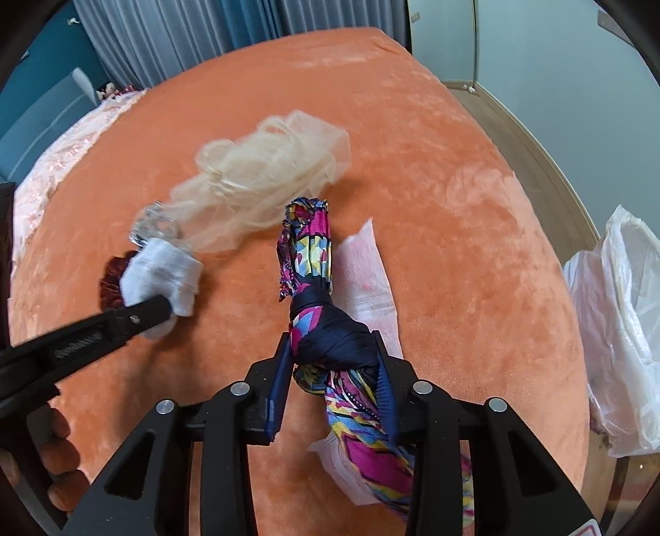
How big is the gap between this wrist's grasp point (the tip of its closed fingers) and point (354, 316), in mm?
26

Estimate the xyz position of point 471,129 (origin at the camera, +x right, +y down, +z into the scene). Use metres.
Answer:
(0.174, -0.184, 0.243)

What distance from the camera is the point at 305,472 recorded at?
0.369 ft

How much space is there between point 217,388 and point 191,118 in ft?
1.663

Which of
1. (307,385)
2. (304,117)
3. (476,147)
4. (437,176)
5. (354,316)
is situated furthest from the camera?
(476,147)

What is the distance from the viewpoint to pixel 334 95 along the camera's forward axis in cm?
31.2

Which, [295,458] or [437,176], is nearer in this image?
[295,458]

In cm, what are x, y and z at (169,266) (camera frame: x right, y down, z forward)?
(-11.2, -0.8, 15.2)

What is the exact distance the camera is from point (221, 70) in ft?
2.018

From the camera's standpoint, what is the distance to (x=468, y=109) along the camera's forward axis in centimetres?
113.0

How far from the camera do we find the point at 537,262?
0.500ft

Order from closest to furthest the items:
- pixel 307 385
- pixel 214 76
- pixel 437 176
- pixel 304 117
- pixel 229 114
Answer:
pixel 307 385, pixel 304 117, pixel 437 176, pixel 229 114, pixel 214 76

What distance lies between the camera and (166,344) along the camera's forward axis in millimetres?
164

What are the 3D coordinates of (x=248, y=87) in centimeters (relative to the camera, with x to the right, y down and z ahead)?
(-17.5, -40.3, 41.1)

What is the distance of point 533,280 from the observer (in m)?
0.145

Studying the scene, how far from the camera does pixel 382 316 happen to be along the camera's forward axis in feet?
0.477

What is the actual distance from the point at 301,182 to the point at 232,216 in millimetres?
60

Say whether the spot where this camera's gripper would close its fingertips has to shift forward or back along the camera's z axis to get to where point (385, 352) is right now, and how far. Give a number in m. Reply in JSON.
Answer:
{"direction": "back", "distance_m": 0.030}

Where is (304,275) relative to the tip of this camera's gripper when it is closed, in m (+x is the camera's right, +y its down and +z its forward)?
(-0.015, -0.037, 0.002)

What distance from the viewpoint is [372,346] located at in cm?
10.6

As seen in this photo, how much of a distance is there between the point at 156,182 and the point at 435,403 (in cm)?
39.4

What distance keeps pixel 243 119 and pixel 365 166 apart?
238 millimetres

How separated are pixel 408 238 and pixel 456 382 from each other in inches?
3.98

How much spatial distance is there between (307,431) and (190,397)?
85 millimetres

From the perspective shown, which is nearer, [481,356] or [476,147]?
[481,356]

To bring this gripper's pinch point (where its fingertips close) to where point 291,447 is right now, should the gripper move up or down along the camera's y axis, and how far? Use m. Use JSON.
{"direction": "down", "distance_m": 0.060}

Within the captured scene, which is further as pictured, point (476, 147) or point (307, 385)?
point (476, 147)
